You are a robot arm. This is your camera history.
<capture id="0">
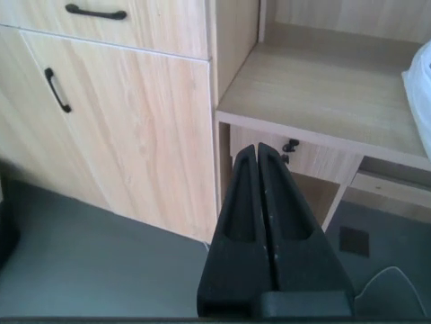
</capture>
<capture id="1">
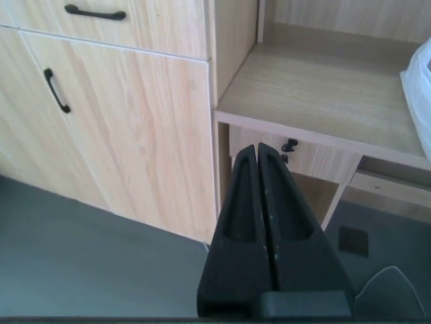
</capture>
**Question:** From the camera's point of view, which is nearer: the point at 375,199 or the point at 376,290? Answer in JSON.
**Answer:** {"answer": "point at 376,290"}

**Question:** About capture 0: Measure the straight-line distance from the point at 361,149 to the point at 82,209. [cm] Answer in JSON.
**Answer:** {"answer_cm": 94.0}

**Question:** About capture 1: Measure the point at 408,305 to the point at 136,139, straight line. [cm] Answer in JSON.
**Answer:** {"answer_cm": 95.4}

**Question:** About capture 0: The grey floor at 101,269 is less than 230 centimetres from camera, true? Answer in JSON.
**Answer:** {"answer": true}

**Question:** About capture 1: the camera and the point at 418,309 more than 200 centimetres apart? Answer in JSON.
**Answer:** {"answer": false}

